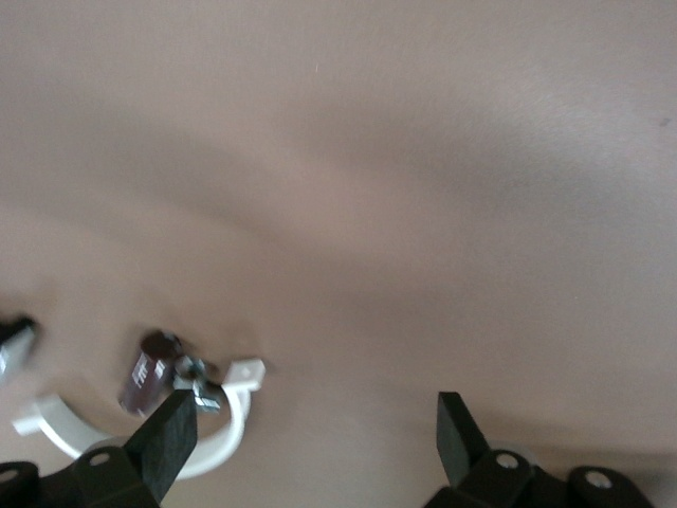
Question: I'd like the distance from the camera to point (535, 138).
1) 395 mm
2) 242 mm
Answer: 2

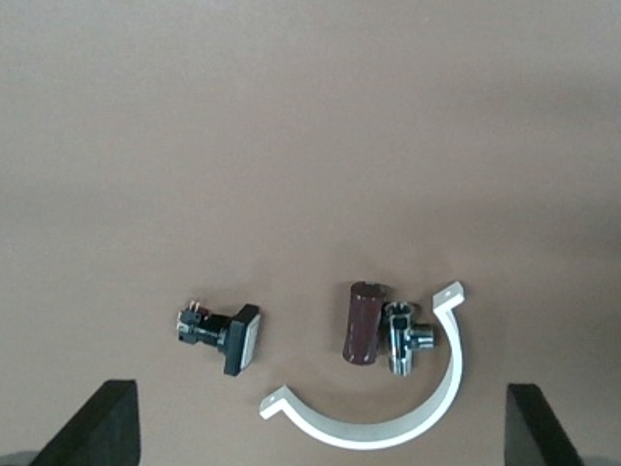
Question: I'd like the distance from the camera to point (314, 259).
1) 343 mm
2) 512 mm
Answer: 2

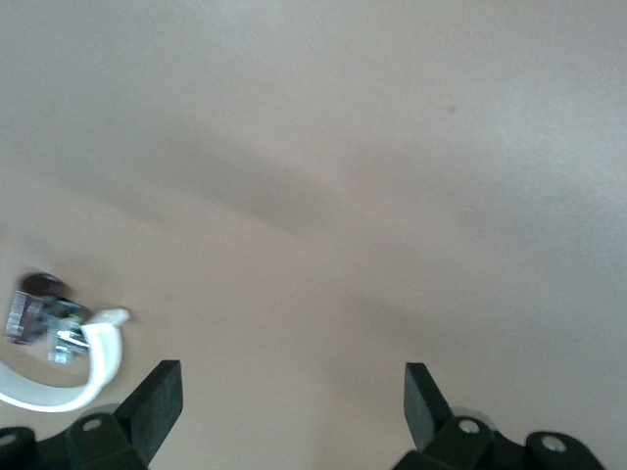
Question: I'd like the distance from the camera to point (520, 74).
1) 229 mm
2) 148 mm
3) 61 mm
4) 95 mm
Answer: 1

